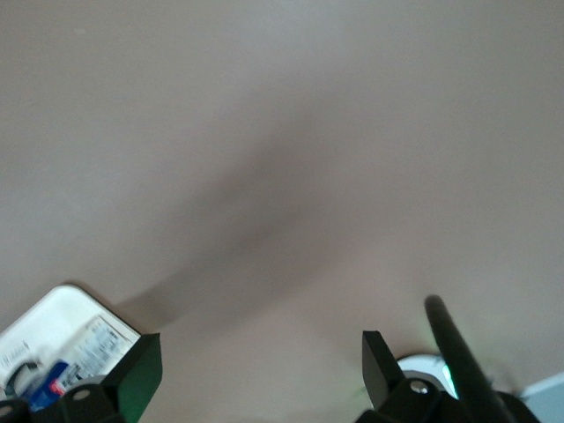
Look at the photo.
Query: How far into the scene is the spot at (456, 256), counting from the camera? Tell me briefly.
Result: I'd say 573 millimeters.
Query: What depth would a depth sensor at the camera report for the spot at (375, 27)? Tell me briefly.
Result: Depth: 429 millimeters.
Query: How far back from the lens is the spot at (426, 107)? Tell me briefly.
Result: The spot at (426, 107) sits about 470 millimeters away.
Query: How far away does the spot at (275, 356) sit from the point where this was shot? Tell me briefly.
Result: 671 millimeters or so.
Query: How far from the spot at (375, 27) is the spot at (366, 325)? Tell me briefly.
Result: Straight line: 494 millimeters.
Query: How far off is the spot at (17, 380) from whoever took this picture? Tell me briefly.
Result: Estimated at 611 millimeters.
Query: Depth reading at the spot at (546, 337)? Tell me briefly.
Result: Looks like 649 millimeters.
